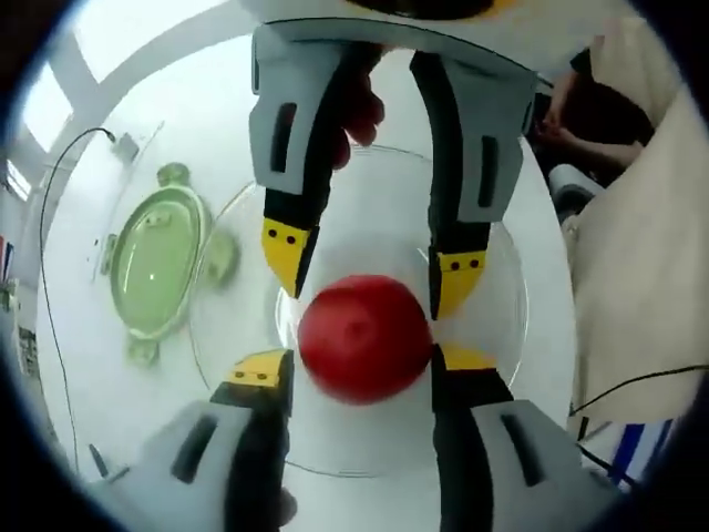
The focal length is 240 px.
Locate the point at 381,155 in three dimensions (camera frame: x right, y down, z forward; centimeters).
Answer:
(1.8, -9.1, 20.1)

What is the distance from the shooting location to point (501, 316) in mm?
155

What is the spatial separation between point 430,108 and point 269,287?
149 millimetres

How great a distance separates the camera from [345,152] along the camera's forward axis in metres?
0.110

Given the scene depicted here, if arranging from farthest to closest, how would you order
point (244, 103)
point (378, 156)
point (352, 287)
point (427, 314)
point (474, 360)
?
point (244, 103), point (378, 156), point (427, 314), point (352, 287), point (474, 360)

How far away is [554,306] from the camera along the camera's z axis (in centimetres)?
15.7

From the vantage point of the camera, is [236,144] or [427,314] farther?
[236,144]

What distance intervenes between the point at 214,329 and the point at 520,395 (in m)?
0.247

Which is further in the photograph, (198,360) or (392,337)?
(198,360)

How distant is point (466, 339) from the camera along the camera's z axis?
15.0 cm

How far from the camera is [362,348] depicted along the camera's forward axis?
0.096 meters

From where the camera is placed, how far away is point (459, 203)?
84 mm

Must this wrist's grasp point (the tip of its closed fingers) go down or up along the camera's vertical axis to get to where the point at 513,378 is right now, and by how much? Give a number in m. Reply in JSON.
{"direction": "down", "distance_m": 0.046}

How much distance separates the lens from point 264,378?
0.260 ft

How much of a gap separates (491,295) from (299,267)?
14.1 centimetres

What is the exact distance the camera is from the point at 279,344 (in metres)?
0.147

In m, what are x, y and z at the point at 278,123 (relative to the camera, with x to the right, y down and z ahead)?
(-0.033, -0.051, 0.077)

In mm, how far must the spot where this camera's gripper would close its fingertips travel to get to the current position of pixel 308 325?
31

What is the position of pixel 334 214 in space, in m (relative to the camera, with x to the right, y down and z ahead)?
(-0.022, -0.032, 0.181)

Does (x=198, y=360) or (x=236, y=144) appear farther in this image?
(x=236, y=144)

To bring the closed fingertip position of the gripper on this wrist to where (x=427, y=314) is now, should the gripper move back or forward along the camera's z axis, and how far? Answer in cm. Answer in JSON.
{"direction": "forward", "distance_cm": 3.3}

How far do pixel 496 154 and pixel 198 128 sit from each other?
340 millimetres

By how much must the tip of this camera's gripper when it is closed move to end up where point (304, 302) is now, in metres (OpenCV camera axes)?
(-0.038, -0.018, 0.034)

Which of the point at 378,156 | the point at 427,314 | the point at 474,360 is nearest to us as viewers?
the point at 474,360

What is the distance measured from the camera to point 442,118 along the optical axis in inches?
2.74

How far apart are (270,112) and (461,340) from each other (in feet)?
0.574

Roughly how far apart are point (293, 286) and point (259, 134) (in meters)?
0.078
